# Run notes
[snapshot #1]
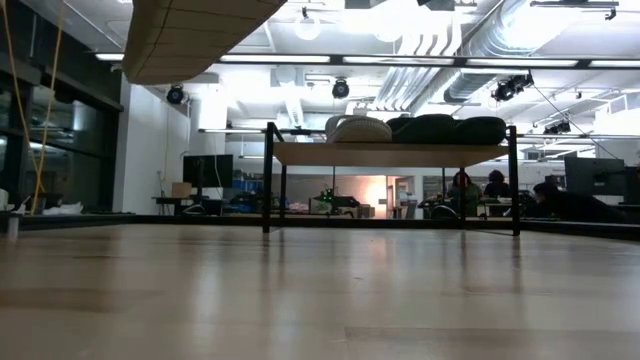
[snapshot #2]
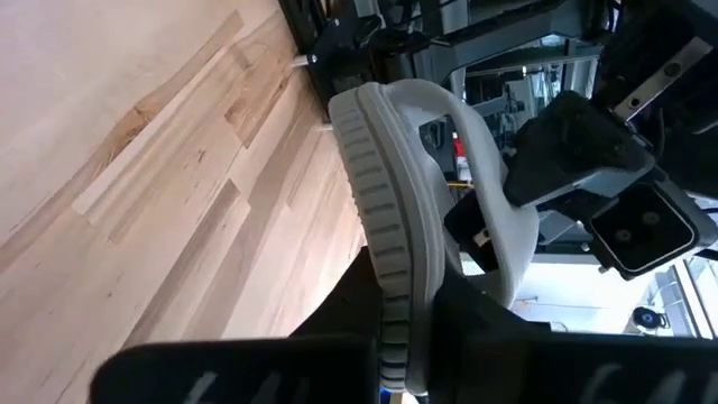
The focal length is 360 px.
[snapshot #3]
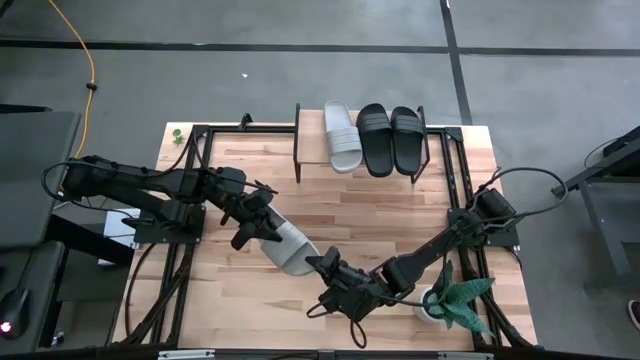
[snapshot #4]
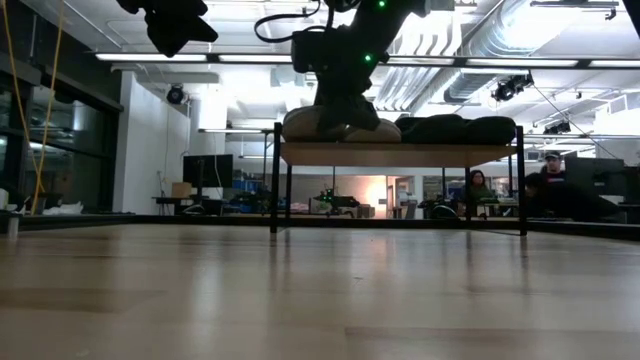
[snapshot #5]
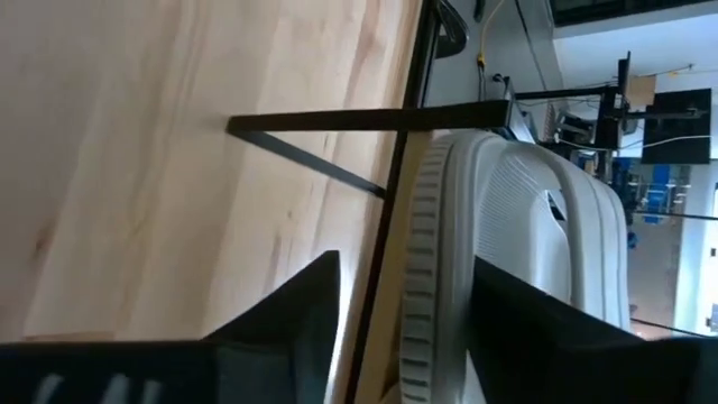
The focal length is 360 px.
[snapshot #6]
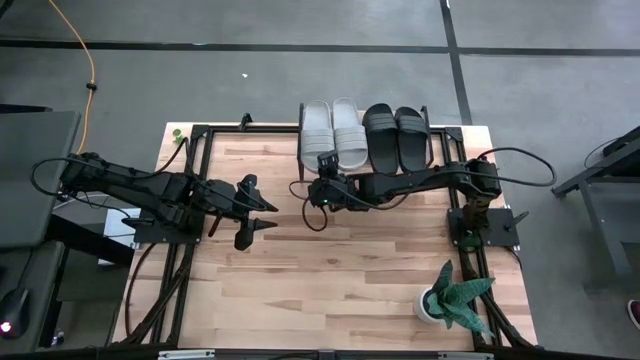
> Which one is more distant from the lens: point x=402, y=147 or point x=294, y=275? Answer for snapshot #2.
As for point x=402, y=147 and point x=294, y=275, the farther away is point x=294, y=275.
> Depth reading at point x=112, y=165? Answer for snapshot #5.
From the lens, point x=112, y=165 is about 0.19 meters away.
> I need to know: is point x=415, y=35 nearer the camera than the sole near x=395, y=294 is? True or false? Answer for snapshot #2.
False
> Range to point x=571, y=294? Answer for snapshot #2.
Point x=571, y=294 is at a depth of 4.63 meters.
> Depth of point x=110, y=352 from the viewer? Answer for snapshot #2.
The camera is separated from point x=110, y=352 by 0.24 meters.
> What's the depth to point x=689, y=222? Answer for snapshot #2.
In camera coordinates, point x=689, y=222 has a depth of 0.22 meters.
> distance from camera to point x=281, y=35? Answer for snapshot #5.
The depth at point x=281, y=35 is 0.27 meters.
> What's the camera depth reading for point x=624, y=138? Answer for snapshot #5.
Point x=624, y=138 has a depth from the camera of 2.71 meters.
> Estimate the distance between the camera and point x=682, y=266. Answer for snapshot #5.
Looking through the camera, point x=682, y=266 is about 3.62 meters away.
